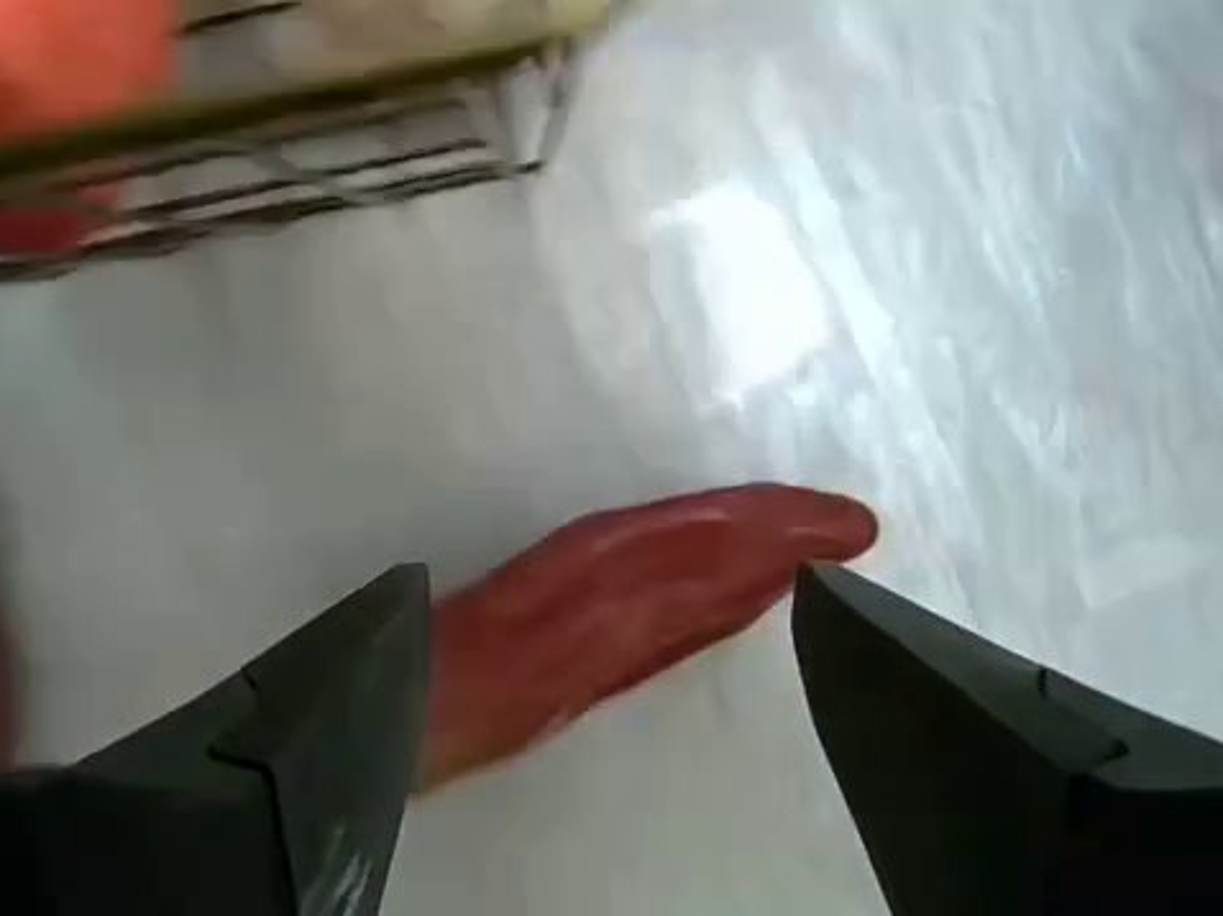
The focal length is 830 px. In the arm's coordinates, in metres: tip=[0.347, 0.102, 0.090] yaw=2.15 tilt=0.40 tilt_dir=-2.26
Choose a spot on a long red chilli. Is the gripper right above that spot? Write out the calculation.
Long red chilli: pixel (656, 589)
Going straight down, the gripper lands at: (623, 557)
Gap right in the picture: about 0.006 m
Gap up in the picture: about -0.007 m
Picture right, in the arm's axes = (cos(yaw), sin(yaw)) = (cos(2.15), sin(2.15)) = (-0.547, 0.837)
Picture up, in the arm's axes = (-sin(yaw), cos(yaw)) = (-0.837, -0.547)
Move = gap right * picture right + gap up * picture up = 0.006 * (-0.547, 0.837) + (-0.007) * (-0.837, -0.547) = (0.003, 0.009) m
New position = tip + move = (0.347, 0.102) + (0.003, 0.009) = (0.350, 0.111) m
Length of the move = sqrt(0.003^2 + 0.009^2) = 0.009 m
Lined up (within 0.02 m)? 0.009 < 0.02, so yes
